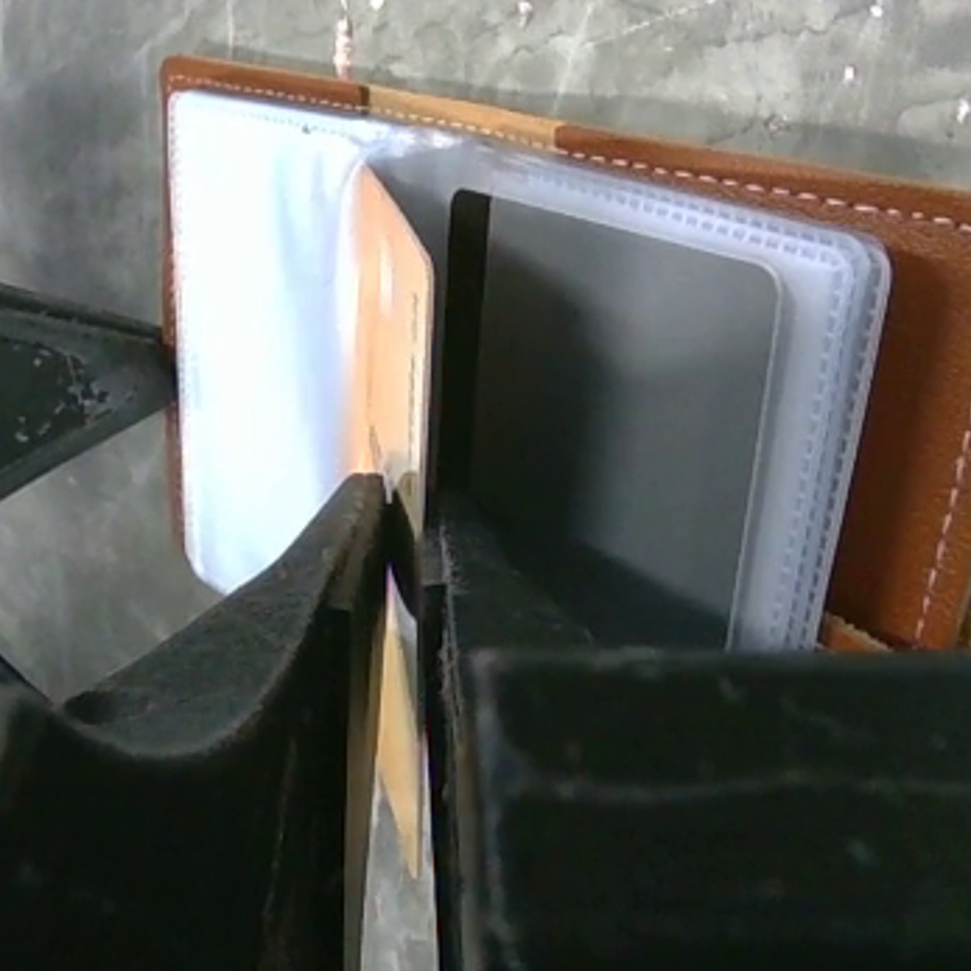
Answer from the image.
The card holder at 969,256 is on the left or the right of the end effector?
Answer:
right
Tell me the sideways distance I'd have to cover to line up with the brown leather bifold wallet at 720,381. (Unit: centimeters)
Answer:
right 3.1 centimeters
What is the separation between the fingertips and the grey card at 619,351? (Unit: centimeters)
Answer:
3.8 centimeters
